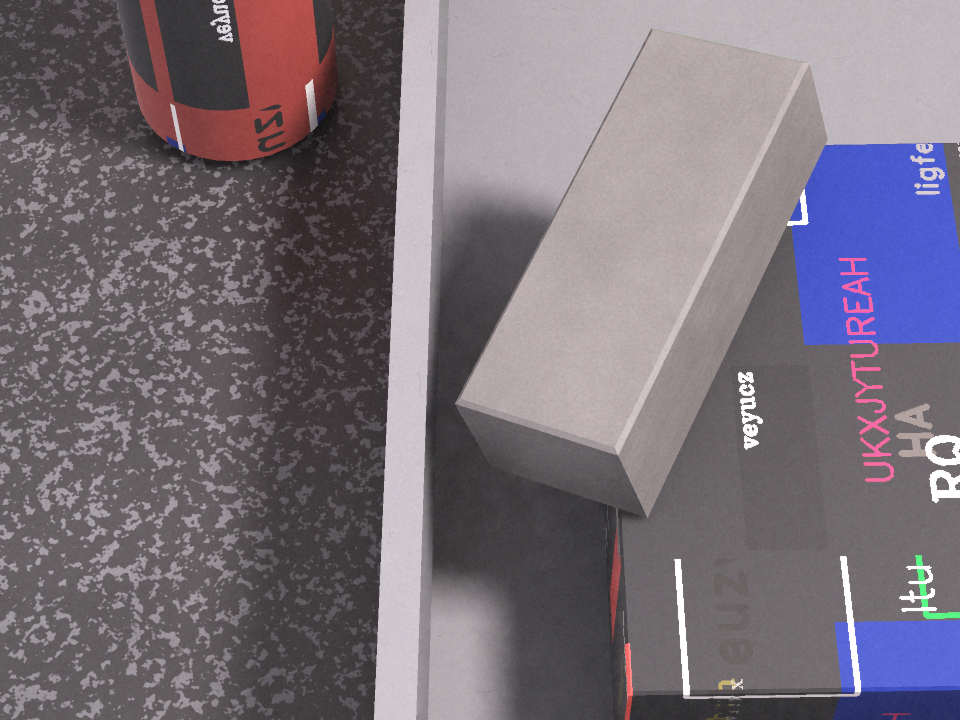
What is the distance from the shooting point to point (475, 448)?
0.644 m

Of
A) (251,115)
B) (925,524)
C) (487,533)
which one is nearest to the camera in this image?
(925,524)

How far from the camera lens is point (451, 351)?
2.171 feet

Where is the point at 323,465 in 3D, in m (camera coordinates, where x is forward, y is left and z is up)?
(0.645, 0.046, -0.031)

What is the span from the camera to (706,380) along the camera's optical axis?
57.5 cm

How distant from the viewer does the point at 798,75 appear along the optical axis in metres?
0.576

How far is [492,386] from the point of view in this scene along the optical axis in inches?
21.79

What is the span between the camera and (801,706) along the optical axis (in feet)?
1.797

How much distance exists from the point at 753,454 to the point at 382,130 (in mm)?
196

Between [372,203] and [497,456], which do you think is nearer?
[497,456]

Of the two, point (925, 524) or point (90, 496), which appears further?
point (90, 496)

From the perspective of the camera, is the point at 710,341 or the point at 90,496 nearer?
the point at 710,341

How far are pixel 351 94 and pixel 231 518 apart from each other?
6.21 inches

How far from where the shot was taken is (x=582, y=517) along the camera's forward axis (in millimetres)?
632

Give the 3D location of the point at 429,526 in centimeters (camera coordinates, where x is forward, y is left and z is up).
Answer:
(59.9, 1.4, -4.5)

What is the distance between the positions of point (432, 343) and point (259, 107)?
0.113 metres

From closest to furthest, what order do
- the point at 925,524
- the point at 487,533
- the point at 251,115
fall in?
the point at 925,524, the point at 487,533, the point at 251,115

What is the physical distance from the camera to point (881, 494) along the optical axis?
0.568 metres

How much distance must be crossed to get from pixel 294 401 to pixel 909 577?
0.196 metres

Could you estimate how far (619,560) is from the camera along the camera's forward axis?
564 mm

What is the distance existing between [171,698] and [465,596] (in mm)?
86

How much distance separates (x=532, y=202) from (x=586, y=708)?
0.557 ft

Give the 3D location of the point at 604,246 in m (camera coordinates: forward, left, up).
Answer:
(0.566, -0.032, 0.029)
